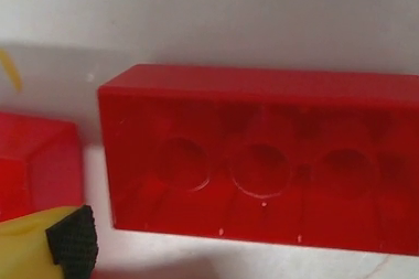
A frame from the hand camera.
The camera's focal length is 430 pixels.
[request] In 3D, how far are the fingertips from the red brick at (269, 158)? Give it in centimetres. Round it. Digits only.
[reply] 2
